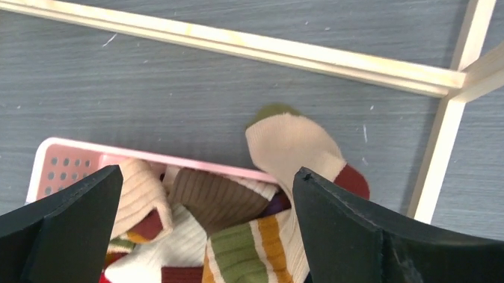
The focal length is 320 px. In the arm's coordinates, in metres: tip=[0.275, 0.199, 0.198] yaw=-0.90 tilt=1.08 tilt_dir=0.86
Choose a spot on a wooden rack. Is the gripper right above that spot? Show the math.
Wooden rack: at (477, 75)
Going straight down, the gripper lands at: (251, 181)
Offset right in the picture ≈ 0.158 m
Offset up in the picture ≈ 0.072 m
Picture right, in the arm's axes = (cos(yaw), sin(yaw)) = (cos(-0.90), sin(-0.90)) = (0.622, -0.783)
Picture up, in the arm's axes = (-sin(yaw), cos(yaw)) = (0.783, 0.622)
Move = offset right * picture right + offset up * picture up = 0.158 * (0.622, -0.783) + 0.072 * (0.783, 0.622) = (0.155, -0.079) m
Goal = tip + move = (0.275, 0.199) + (0.155, -0.079) = (0.430, 0.120) m
Length of the move = sqrt(0.155^2 + (-0.079)^2) = 0.174 m
Lined up (within 0.02 m)? 0.174 >= 0.02, so no
